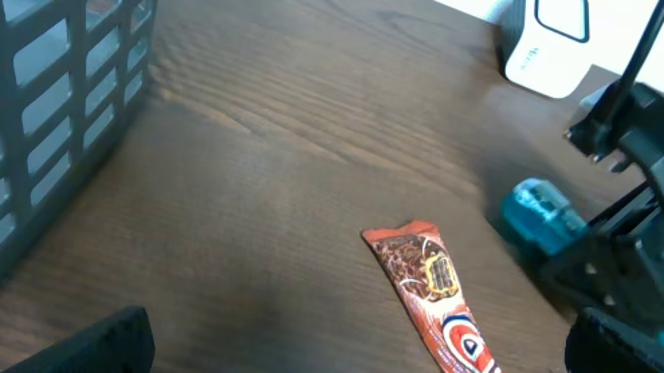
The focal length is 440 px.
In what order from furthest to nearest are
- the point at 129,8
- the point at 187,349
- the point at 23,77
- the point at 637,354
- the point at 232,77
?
the point at 232,77 > the point at 187,349 > the point at 129,8 > the point at 23,77 > the point at 637,354

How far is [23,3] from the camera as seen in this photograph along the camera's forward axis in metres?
0.133

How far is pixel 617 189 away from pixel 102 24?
448 millimetres

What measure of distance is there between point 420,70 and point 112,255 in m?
0.329

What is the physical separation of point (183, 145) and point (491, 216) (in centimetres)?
23.1

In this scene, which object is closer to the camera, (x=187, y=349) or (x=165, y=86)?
(x=187, y=349)

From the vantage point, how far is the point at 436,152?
0.363m

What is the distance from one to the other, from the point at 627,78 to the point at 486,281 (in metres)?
0.151

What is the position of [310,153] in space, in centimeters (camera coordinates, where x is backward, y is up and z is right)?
(-31.7, 2.4, -1.5)

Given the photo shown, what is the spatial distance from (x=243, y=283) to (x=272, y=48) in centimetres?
22.4

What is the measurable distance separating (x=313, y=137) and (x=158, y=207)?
123mm

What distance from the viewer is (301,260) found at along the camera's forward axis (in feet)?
0.852

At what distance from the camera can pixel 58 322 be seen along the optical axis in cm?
20.4

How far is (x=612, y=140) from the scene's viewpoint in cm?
21.3

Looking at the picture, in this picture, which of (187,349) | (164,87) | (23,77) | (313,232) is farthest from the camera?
(164,87)

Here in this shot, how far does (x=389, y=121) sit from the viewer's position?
369 millimetres

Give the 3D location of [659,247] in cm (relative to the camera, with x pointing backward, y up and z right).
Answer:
(-20.7, -3.1, 16.4)

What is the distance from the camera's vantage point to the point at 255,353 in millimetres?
220

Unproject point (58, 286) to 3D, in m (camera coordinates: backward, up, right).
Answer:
(-0.213, -0.047, -0.129)

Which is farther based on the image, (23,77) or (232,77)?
(232,77)

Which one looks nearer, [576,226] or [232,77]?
[576,226]

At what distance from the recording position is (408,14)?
0.511 metres

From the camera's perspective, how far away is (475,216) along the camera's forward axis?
0.329 metres
